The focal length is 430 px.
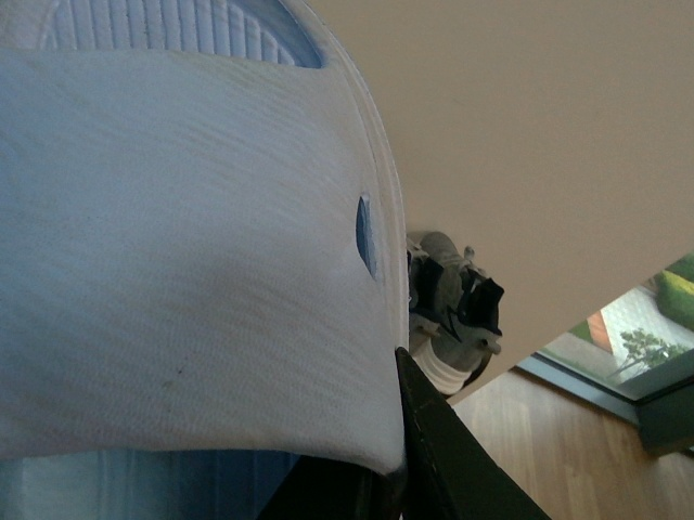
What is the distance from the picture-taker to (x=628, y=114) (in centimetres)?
38.9

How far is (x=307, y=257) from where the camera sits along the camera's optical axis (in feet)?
0.220

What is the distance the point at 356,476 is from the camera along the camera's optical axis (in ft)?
0.197

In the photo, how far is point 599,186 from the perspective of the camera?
0.437 m

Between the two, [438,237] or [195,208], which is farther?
[438,237]

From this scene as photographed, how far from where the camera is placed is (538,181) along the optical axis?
44.0 cm

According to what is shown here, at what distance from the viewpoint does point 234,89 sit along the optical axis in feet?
0.233

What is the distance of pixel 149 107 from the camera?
0.217ft

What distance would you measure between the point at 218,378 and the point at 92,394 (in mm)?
16

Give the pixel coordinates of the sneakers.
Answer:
(455, 314)

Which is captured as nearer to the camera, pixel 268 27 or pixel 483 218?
pixel 268 27

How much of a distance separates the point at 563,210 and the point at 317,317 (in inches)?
18.23

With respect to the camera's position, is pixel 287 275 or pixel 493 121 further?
pixel 493 121

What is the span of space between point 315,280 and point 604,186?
463 millimetres

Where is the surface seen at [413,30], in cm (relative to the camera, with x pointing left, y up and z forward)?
(-5.7, 20.0, 36.6)

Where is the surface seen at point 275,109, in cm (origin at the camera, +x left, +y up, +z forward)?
(1.2, 2.6, 7.3)

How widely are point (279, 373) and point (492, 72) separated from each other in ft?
1.289

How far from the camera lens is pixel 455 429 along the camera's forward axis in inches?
2.76
